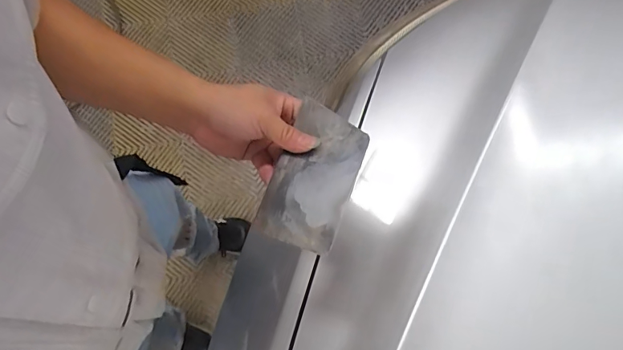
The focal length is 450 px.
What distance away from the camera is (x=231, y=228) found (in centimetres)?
132.6

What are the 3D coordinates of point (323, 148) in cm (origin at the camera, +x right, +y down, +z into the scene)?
(1.1, -2.4, 41.0)

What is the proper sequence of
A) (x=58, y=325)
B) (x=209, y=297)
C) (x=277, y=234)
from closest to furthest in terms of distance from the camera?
(x=58, y=325) → (x=277, y=234) → (x=209, y=297)

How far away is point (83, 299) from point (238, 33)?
126.6 centimetres

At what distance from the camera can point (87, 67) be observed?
383mm

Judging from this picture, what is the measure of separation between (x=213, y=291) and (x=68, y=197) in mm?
1074

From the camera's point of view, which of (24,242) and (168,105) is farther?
(168,105)

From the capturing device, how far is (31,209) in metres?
0.259

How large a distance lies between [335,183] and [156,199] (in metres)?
0.375

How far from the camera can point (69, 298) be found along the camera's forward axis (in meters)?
0.305

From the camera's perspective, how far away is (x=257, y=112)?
1.306ft

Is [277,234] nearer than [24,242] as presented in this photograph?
No

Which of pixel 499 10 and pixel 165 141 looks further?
pixel 165 141

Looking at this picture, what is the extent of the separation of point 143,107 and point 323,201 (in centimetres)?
18.1

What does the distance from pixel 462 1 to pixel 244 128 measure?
399 mm

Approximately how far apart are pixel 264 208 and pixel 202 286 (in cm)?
98.1

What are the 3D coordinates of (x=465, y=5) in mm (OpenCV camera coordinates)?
(206, -227, 606)

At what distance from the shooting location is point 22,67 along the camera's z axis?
240mm

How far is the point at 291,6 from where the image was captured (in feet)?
4.698

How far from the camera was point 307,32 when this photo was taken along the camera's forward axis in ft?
4.707

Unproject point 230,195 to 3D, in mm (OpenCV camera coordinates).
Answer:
(-248, 62, 1379)

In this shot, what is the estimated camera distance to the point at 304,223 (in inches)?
15.40

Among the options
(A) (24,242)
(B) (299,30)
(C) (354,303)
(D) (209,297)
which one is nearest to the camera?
(A) (24,242)
